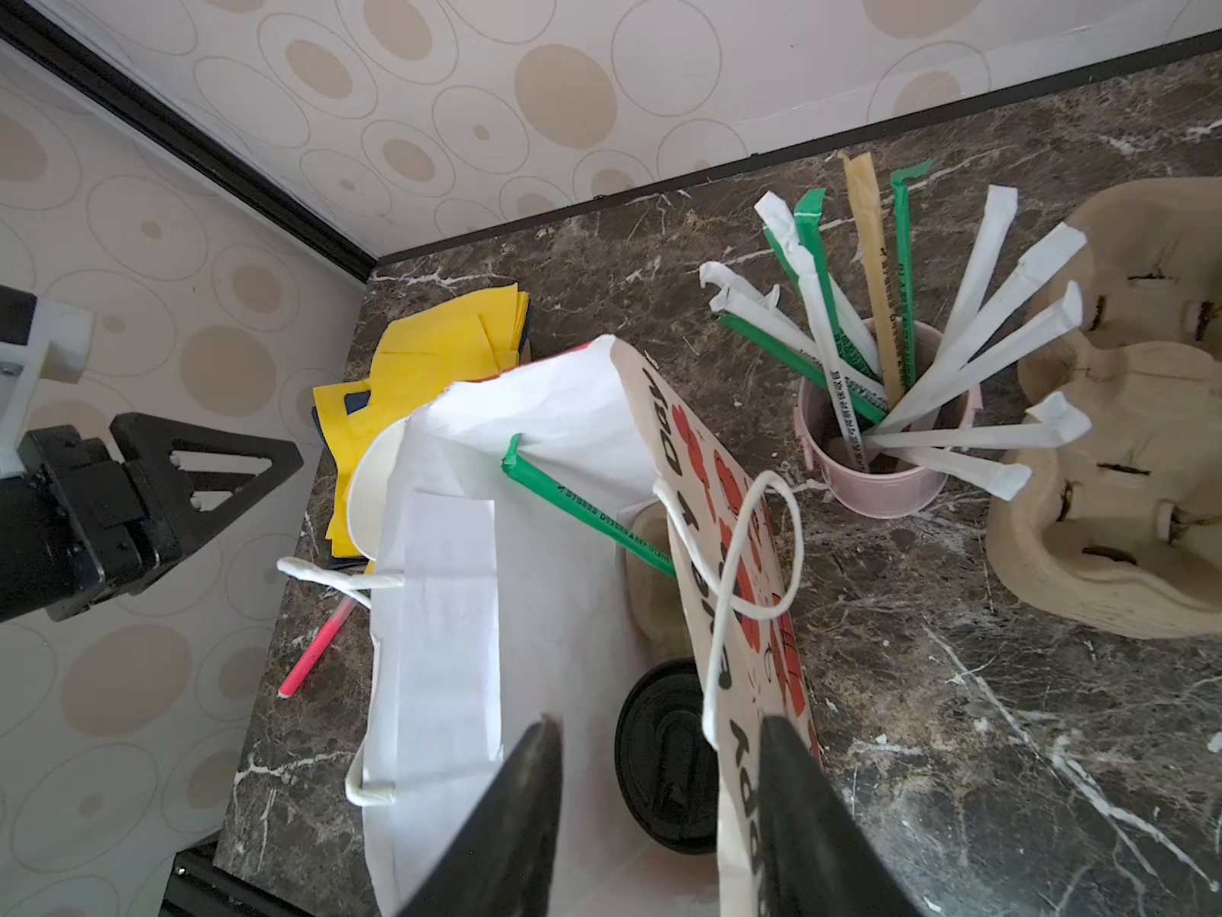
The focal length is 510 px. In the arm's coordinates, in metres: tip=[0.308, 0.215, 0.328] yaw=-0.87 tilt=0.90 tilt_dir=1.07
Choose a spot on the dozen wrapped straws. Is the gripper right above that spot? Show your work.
Dozen wrapped straws: pixel (982, 260)
Where the gripper would land: (842, 686)
Offset right in the image: about 0.104 m
Offset up in the image: about 0.190 m
Image right, in the arm's axes = (cos(yaw), sin(yaw)) = (cos(-0.87), sin(-0.87)) = (0.645, -0.764)
Image up, in the arm's axes = (-sin(yaw), cos(yaw)) = (0.764, 0.645)
Move = offset right * image right + offset up * image up = 0.104 * (0.645, -0.764) + 0.190 * (0.764, 0.645) = (0.212, 0.043) m
New position = tip + move = (0.308, 0.215) + (0.212, 0.043) = (0.520, 0.258) m
Distance to move = sqrt(0.212^2 + 0.043^2) = 0.216 m
Lined up (within 0.02 m)? 0.216 >= 0.02, so no
